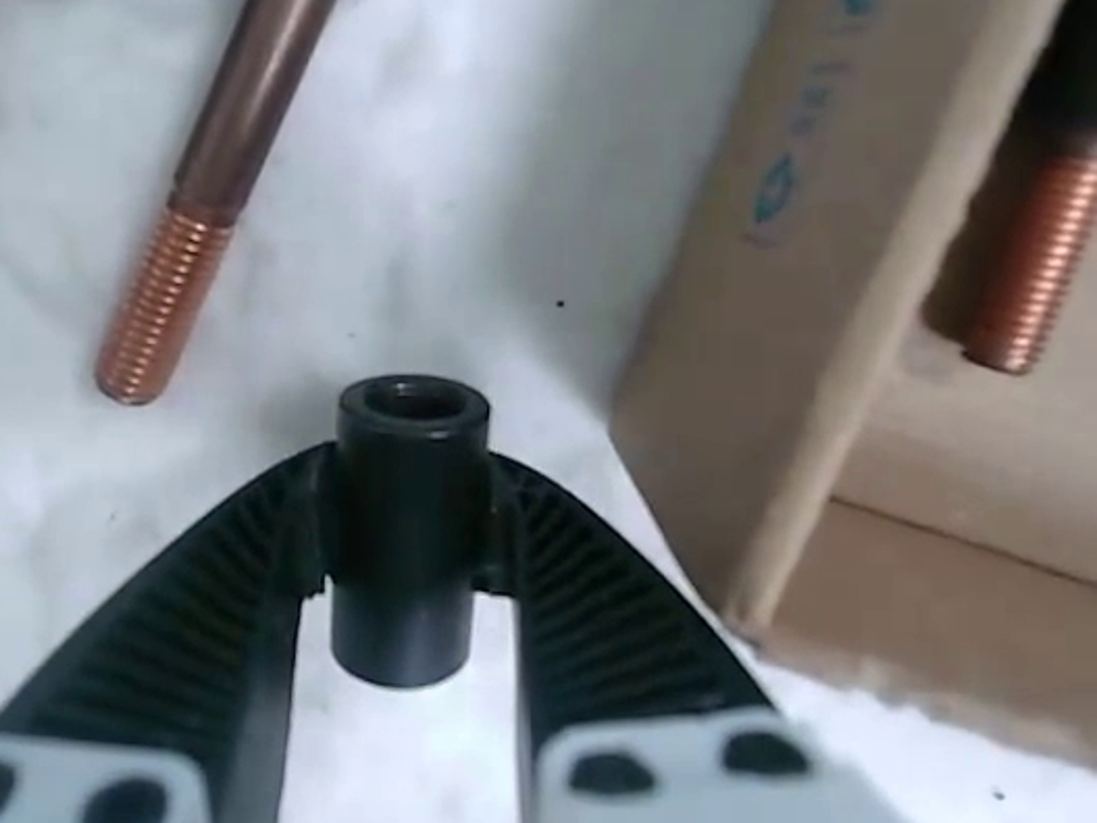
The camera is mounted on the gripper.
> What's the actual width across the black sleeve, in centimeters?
2.5
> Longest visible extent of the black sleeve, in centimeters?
4.1
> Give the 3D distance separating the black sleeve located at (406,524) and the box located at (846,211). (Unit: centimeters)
6.1
